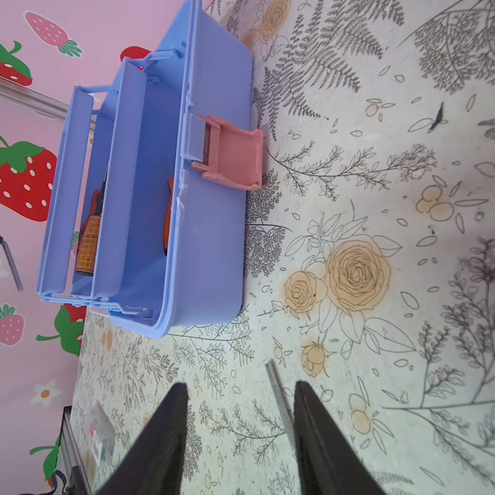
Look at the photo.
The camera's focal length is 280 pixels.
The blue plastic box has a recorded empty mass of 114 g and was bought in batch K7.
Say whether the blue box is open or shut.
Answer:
The blue box is open, so its inside can be seen.
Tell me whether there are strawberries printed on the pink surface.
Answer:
Yes, the pink surface has strawberries printed on it.
How far ahead along the tool axis is the thin metal rod located at (283,404) from the TCP? Tell me briefly.
Answer:
5.7 centimetres from the fingertips.
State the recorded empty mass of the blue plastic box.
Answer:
The recorded empty mass of the blue plastic box is 114 g.
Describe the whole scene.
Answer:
A blue plastic box with a pink latch sits on a cream surface patterned with flowers, ferns and leafy sprigs. A thin grey rod lies on the surface between two dark gripper fingers at the bottom. A pink surface with a strawberry print is on the left.
